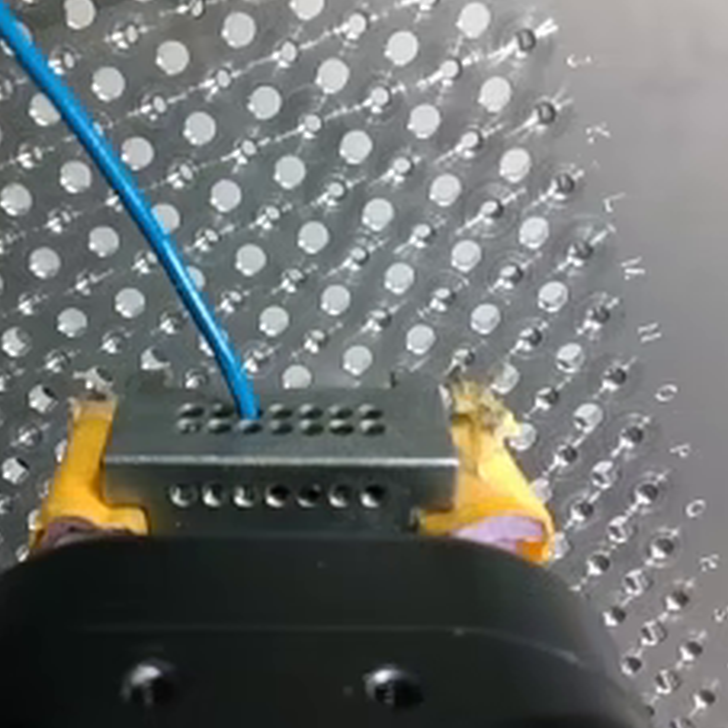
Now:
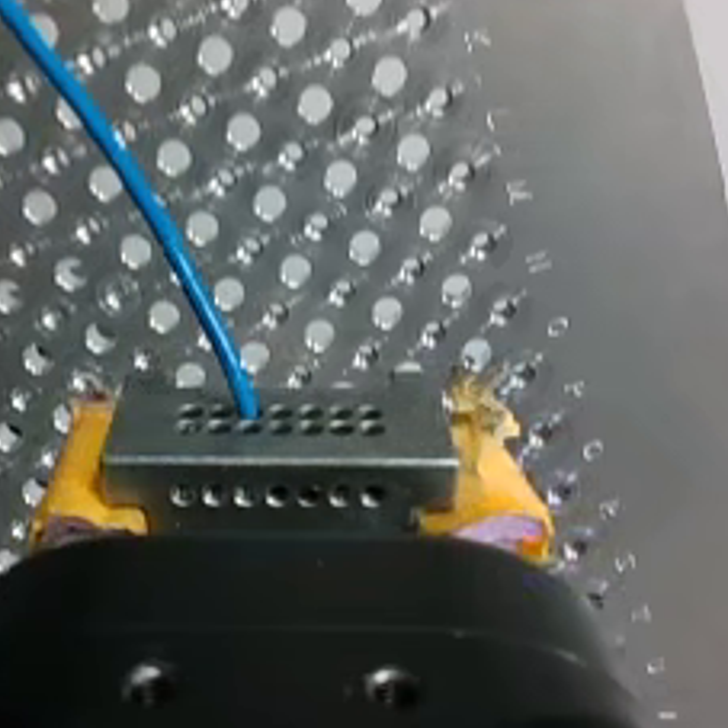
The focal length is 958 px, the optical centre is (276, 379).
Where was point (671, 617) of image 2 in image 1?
out of view
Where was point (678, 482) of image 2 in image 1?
out of view
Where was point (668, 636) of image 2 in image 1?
out of view
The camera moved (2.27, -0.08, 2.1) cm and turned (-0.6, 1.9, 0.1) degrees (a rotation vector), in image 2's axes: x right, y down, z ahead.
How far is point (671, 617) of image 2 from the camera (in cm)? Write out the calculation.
In image 1: out of view, so can't triangulate
Estimated depth ≈ 30.0 cm
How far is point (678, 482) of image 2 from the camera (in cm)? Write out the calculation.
In image 1: out of view, so can't triangulate
Estimated depth ≈ 28.3 cm
